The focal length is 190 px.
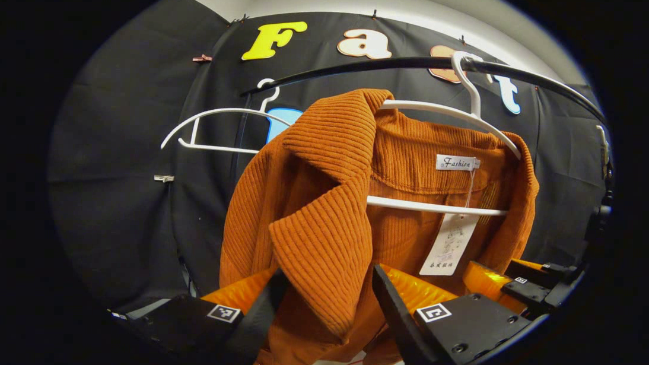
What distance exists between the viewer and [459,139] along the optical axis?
0.473 ft

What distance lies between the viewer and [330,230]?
9.5cm

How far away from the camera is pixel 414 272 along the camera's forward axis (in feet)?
0.573

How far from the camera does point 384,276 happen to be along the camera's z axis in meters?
0.111

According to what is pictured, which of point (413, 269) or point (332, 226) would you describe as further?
point (413, 269)

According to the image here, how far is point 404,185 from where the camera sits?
14.8cm

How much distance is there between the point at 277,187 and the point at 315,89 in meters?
0.644

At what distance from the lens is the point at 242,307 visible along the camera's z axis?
0.234 ft

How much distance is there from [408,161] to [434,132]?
0.044m

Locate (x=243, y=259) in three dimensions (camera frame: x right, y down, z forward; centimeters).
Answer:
(-7.4, 7.9, 14.8)

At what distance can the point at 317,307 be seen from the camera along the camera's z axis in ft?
0.266

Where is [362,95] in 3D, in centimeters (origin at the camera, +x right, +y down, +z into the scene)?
(2.6, -6.9, 11.8)

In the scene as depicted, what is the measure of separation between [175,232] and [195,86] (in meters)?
0.893

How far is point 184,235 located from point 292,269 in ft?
3.431

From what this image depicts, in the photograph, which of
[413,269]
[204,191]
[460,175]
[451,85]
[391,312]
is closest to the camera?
[391,312]

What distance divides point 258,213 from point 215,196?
2.491 feet

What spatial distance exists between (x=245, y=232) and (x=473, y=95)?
245mm

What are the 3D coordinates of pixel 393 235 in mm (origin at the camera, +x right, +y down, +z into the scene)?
(62, 55, 158)

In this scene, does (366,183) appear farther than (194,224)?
No

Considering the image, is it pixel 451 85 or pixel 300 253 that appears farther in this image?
pixel 451 85

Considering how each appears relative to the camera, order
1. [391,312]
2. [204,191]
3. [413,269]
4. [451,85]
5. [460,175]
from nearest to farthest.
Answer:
[391,312], [460,175], [413,269], [451,85], [204,191]

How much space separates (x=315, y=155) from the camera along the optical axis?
0.342ft

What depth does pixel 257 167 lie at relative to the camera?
14.0cm
